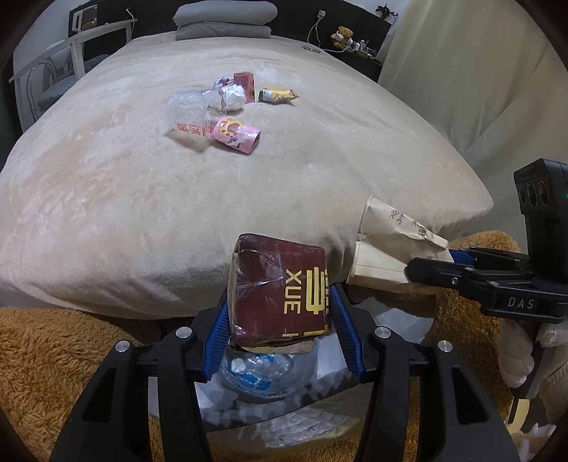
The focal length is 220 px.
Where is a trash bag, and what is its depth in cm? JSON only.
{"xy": [266, 372], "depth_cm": 52.9}
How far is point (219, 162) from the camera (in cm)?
26.6
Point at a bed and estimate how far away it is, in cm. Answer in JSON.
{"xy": [212, 198], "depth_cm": 23.7}
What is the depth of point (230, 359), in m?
0.508
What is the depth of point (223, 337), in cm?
8.7
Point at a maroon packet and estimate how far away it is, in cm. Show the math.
Position in the image: (280, 291)
Opposite edges: (277, 238), (280, 346)
Apparent size = √((280 − 277)² + (346 − 238)²) = 108 px
Physical size ≈ 5.4 cm
Depth = focal length × physical size / apparent size = 220 × 5.4 / 108 = 11.0 cm
